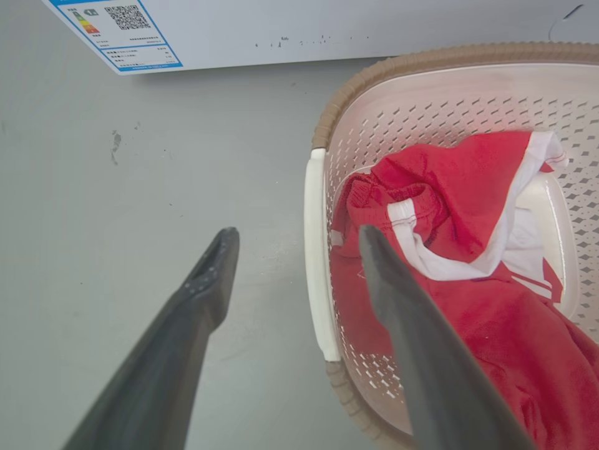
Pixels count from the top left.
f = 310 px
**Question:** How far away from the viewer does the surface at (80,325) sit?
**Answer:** 0.336m

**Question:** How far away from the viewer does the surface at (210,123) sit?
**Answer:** 0.366m

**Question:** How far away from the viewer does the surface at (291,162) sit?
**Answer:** 0.347m

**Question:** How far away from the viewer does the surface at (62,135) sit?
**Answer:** 0.379m

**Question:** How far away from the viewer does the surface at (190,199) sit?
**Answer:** 0.352m

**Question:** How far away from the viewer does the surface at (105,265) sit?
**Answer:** 0.346m

